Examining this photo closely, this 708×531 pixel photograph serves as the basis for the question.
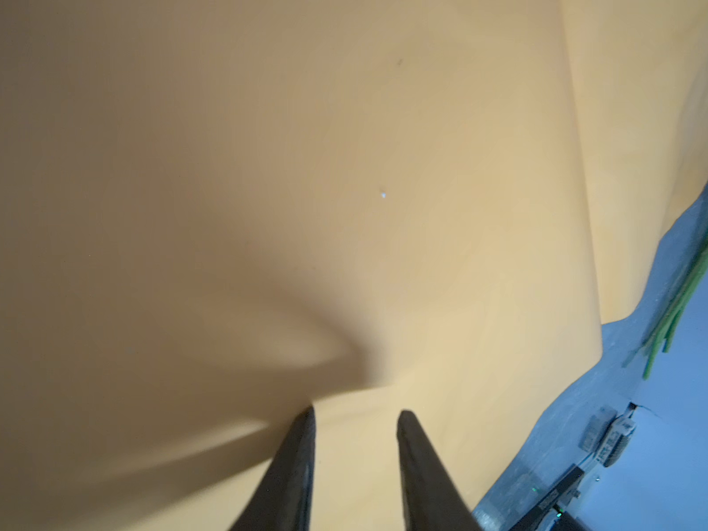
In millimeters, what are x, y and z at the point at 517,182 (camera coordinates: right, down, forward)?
(57, -27, 106)

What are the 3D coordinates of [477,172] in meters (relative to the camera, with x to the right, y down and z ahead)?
(0.038, -0.027, 0.093)

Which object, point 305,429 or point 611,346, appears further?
point 611,346

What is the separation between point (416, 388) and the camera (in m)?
0.122

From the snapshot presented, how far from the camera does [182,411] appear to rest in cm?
7.2

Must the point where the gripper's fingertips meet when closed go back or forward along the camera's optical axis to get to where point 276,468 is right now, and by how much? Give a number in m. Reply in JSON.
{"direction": "back", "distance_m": 0.025}

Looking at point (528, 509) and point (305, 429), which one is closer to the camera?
point (305, 429)

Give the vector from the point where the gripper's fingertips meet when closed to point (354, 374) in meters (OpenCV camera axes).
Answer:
(0.003, -0.015, 0.006)

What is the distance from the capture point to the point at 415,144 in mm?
78

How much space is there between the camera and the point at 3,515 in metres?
0.059

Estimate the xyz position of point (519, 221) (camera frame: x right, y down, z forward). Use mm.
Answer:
(63, -15, 115)

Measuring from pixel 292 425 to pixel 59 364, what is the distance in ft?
0.179

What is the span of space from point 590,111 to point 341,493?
170mm

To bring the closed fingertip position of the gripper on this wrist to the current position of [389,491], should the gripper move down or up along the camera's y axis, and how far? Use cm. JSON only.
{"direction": "down", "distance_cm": 4.9}

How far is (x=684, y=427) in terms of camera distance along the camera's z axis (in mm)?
497

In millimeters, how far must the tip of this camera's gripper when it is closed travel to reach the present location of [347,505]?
55

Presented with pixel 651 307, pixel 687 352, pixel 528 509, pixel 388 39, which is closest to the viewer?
pixel 388 39

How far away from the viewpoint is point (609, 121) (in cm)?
12.5

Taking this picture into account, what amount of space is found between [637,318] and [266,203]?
0.387 meters

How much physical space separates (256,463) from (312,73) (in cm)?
9.9

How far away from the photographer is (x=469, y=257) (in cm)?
10.7

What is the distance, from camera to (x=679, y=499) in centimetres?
51.3

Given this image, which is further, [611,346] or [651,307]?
[651,307]

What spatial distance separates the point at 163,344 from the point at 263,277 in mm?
25

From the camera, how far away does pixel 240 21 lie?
5.2 centimetres

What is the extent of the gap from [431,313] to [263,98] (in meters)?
0.083

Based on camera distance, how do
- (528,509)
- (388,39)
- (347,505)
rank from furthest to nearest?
1. (528,509)
2. (347,505)
3. (388,39)
